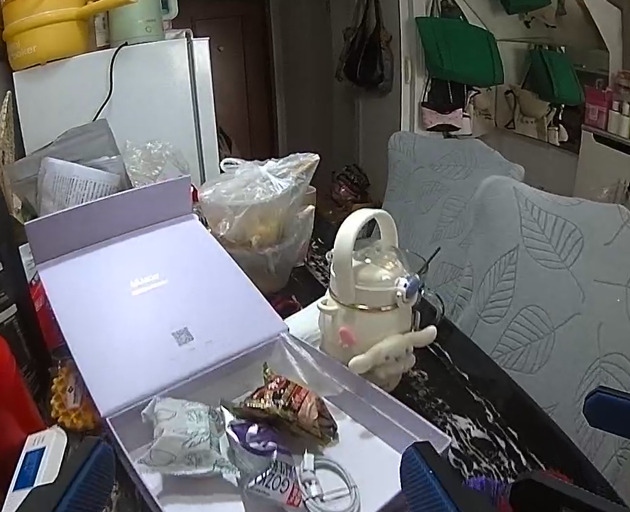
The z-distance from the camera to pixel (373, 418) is 38.7 cm.
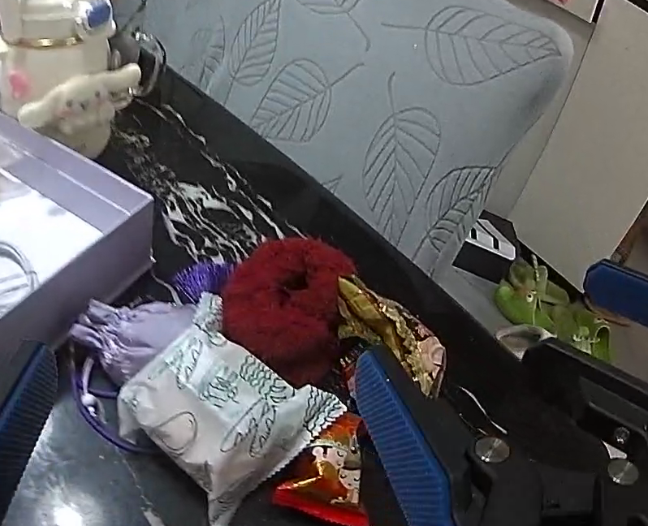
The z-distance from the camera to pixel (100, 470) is 22.2 cm.
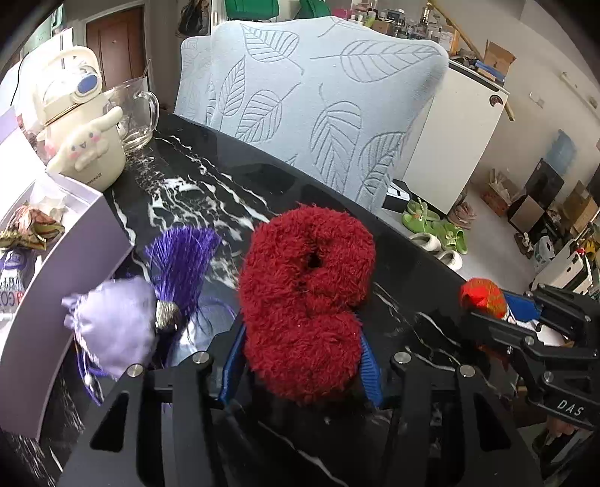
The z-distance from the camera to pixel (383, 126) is 26.5 cm.
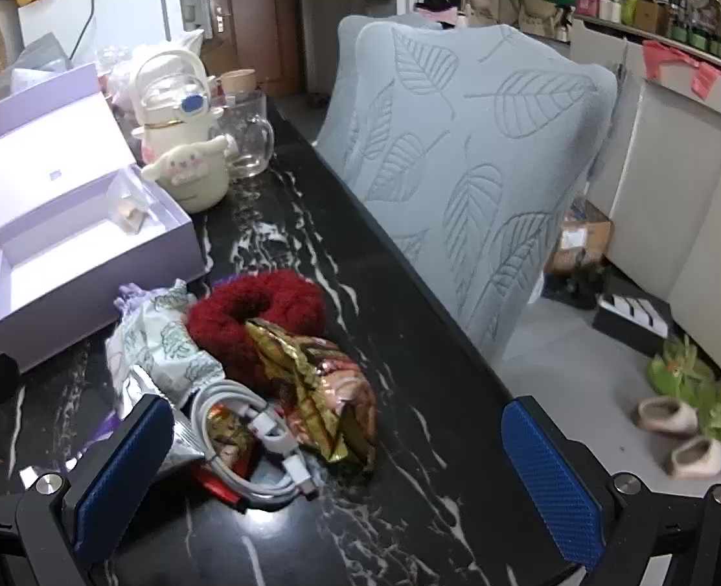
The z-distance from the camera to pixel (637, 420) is 96.8 cm.
